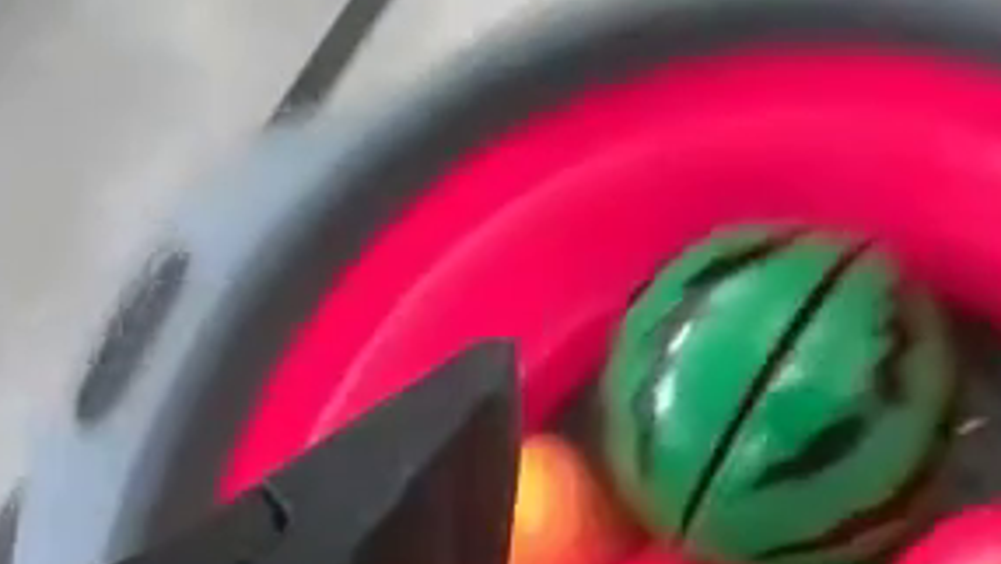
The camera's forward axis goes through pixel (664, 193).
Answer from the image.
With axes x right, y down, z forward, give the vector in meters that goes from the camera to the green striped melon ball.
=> (0.018, 0.031, 0.176)
